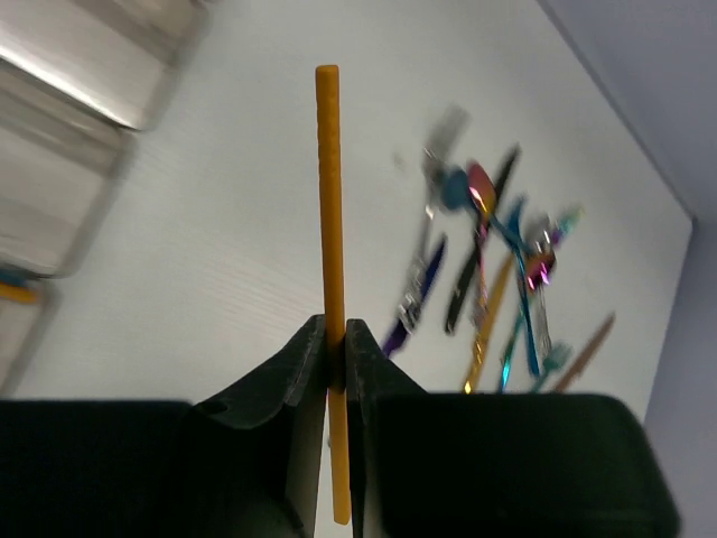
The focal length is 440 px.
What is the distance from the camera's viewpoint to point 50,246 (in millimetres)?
240

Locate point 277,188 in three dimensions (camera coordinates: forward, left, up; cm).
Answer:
(31.5, 5.5, 6.3)

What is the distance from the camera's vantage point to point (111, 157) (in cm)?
25.4

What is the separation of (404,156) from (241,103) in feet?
0.48

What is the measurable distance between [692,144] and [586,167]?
216 millimetres

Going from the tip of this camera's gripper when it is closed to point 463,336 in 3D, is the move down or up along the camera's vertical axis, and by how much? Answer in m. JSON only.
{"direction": "down", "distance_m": 0.043}

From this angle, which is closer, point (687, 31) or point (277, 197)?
point (277, 197)

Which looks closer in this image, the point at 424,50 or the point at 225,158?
the point at 225,158

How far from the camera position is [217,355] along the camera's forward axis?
0.978ft

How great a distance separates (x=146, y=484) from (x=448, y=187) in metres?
0.39

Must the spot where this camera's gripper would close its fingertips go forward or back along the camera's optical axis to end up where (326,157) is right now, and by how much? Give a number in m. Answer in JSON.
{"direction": "back", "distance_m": 0.040}

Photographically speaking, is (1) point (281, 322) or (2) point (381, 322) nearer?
(1) point (281, 322)

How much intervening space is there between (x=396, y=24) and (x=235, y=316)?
0.27 m

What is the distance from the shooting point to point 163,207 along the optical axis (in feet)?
0.89

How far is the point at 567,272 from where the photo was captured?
20.97 inches

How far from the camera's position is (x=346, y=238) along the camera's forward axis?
13.79 inches

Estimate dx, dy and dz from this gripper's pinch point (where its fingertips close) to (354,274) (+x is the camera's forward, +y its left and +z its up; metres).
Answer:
(0.207, -0.006, 0.019)

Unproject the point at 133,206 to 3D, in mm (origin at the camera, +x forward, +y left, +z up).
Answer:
(263, 133, 42)

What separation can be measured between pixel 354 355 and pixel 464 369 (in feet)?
1.19

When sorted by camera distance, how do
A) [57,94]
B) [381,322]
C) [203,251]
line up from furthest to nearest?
1. [381,322]
2. [203,251]
3. [57,94]

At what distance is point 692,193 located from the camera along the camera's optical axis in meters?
0.72

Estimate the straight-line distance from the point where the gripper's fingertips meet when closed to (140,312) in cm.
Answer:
17.4

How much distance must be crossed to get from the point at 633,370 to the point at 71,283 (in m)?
0.72

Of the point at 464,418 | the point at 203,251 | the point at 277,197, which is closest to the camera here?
the point at 464,418

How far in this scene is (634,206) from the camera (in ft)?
2.04

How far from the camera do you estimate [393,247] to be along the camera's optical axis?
1.240 feet

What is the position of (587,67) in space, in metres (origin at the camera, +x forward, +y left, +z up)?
(0.534, -0.288, 0.257)
